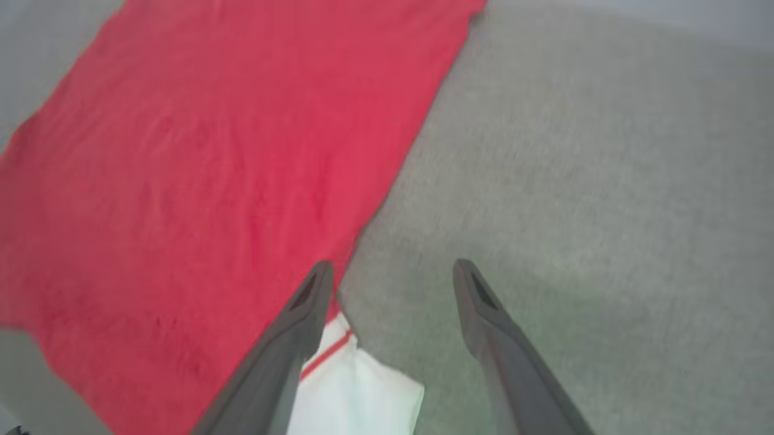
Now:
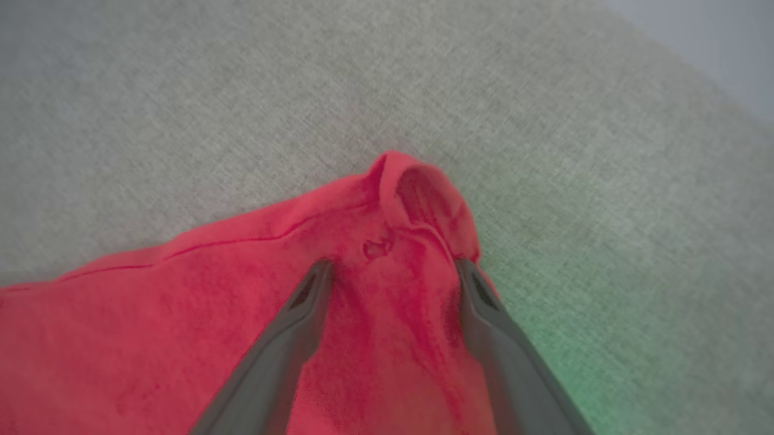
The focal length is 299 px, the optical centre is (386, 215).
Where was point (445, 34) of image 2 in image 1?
out of view
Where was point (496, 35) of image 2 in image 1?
out of view
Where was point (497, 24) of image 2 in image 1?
out of view
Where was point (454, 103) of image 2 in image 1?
out of view
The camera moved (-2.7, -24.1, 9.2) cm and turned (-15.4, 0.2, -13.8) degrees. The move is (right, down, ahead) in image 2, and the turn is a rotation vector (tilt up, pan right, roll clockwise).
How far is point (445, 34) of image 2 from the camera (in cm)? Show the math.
Match in image 1: out of view, so can't triangulate
Estimated depth ≈ 13.4 cm
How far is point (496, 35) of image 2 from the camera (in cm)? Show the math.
Match in image 1: out of view, so can't triangulate
Estimated depth ≈ 13.4 cm
